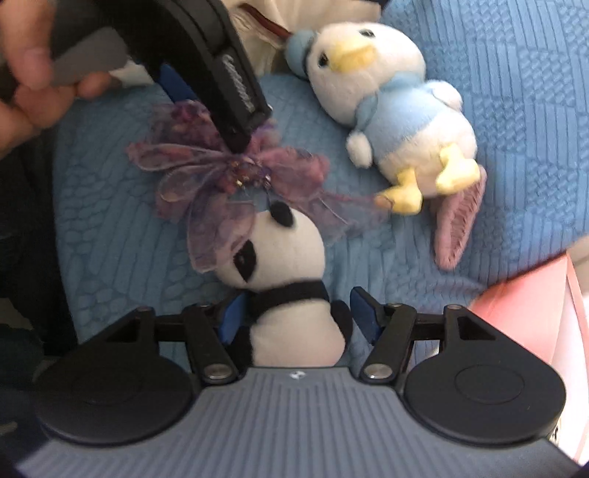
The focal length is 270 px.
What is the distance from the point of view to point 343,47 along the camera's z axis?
212mm

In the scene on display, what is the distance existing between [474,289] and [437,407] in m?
0.28

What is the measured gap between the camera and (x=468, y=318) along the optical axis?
7.8 centimetres

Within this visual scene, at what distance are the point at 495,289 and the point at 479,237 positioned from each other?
0.208ft

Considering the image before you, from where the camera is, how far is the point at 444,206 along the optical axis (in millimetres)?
245

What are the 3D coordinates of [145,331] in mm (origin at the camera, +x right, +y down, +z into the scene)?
(-49, 31, 73)

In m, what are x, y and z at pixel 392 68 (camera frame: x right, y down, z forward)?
(0.090, -0.160, 0.218)

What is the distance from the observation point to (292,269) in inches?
5.26

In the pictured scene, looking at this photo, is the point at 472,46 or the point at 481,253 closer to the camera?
the point at 472,46

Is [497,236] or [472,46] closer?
[472,46]

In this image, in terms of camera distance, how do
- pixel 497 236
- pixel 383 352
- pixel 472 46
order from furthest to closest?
pixel 497 236 → pixel 472 46 → pixel 383 352

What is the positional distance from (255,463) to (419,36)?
34.1 cm

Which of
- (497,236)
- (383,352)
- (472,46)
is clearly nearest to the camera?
(383,352)

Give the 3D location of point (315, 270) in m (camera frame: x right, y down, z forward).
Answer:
(0.007, 0.018, 0.134)

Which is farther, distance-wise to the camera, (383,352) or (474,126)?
(474,126)

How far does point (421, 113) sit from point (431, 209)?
10.4 centimetres

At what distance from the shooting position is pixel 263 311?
11.8cm

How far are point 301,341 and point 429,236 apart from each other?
0.21 m

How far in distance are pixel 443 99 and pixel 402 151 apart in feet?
0.23

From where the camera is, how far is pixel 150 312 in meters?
0.08

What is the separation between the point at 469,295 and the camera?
0.877 feet

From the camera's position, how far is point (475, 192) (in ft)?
0.74

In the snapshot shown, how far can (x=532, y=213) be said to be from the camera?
19.6cm
